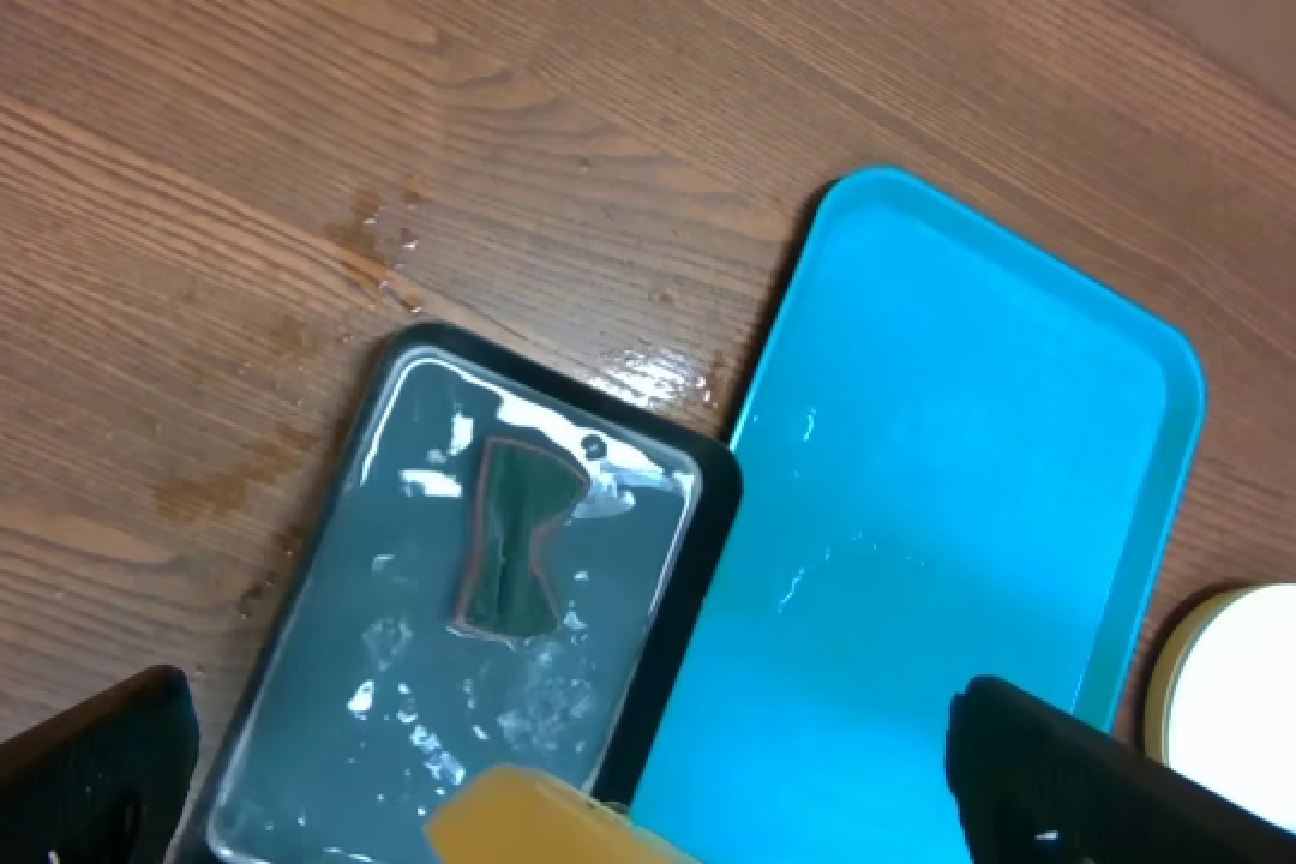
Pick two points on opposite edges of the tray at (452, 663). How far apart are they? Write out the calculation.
Actual span ≈ 19.1 cm
Opposite edges: (296, 583), (653, 729)
Apparent span = √((653 - 296)² + (729 - 583)²) = 386 px
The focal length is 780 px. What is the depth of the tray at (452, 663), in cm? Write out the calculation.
Distance from the camera = focal length × actual span / apparent span = 780 × 19.1 / 386 = 38.6 cm
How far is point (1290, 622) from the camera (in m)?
0.505
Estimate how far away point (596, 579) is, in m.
0.401
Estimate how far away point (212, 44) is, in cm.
36.3
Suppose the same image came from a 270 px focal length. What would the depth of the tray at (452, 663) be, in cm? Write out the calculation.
Distance from the camera = focal length × actual span / apparent span = 270 × 19.1 / 386 = 13.4 cm
